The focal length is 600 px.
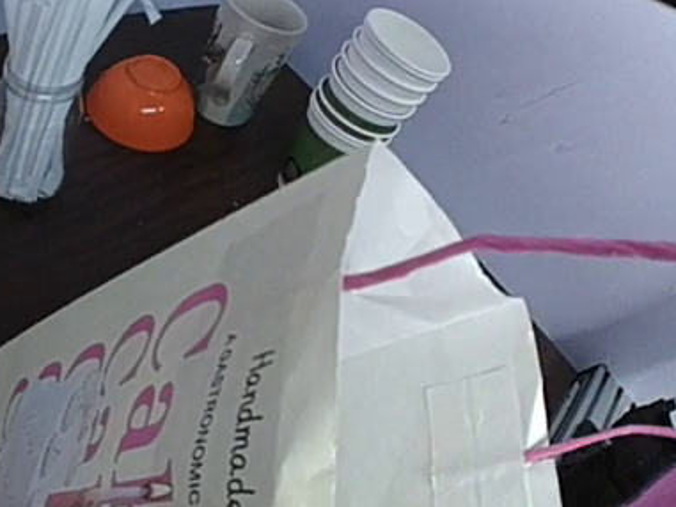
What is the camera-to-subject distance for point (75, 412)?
19.7 centimetres

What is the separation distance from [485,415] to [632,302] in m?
0.52

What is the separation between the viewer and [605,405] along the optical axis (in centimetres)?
68.5

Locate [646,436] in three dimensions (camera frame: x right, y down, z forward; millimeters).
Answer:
(281, 165, 476)

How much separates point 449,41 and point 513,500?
23.64 inches

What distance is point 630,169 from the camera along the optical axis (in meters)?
0.63

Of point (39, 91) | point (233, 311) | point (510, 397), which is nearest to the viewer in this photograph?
point (233, 311)

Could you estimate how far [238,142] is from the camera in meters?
0.63

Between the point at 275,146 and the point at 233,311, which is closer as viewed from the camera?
the point at 233,311

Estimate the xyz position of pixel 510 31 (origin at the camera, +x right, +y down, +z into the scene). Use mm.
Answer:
(207, -260, 655)

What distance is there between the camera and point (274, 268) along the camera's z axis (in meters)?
0.16

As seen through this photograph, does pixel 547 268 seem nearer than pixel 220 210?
No

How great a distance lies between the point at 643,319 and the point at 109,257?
61.1cm

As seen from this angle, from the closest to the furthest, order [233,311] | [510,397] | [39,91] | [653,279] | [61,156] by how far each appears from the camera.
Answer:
[233,311] → [510,397] → [39,91] → [61,156] → [653,279]

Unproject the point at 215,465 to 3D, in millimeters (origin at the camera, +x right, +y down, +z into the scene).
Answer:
(-28, 50, 131)

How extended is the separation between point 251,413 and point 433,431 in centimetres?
12.6

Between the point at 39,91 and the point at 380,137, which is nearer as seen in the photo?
the point at 39,91

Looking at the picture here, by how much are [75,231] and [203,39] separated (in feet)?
1.23

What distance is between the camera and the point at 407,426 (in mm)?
234

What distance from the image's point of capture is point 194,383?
0.506 feet

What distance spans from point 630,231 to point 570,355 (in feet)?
0.63

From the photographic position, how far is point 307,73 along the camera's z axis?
2.741 feet

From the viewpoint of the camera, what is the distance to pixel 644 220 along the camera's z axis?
63.8 centimetres
